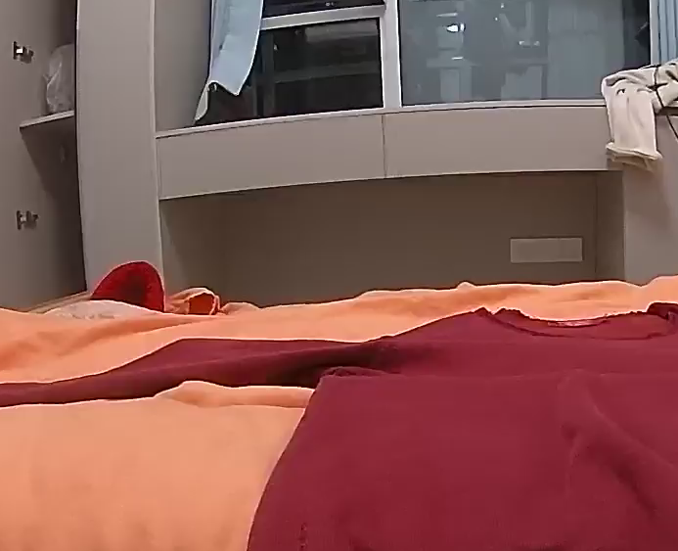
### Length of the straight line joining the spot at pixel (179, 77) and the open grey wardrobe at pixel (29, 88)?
approximately 0.53 meters

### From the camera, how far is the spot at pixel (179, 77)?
approximately 2.26 meters

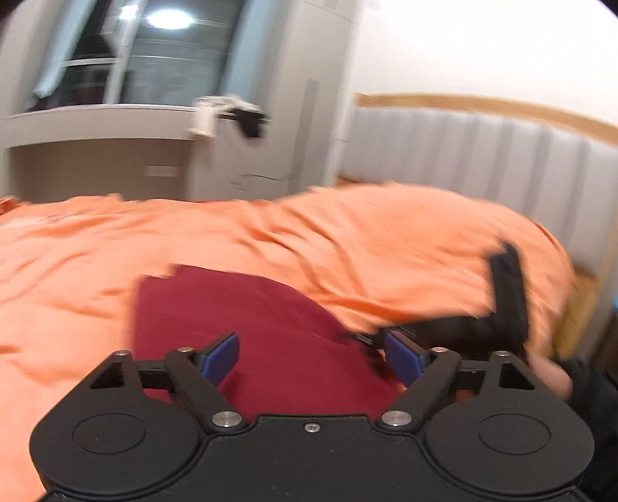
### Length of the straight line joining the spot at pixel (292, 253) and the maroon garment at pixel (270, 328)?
approximately 0.24 meters

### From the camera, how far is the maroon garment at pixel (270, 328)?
approximately 0.25 meters

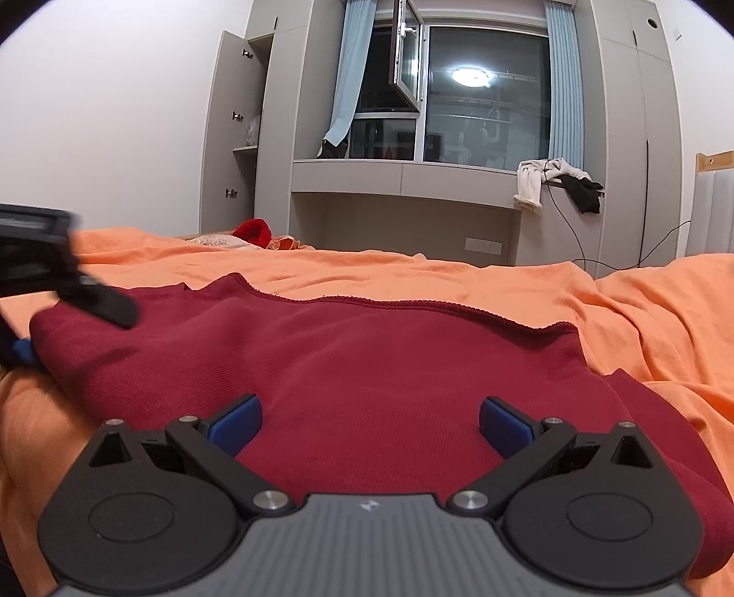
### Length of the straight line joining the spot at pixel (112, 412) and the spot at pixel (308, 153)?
approximately 2.16 meters

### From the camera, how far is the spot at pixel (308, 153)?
approximately 1.96 meters

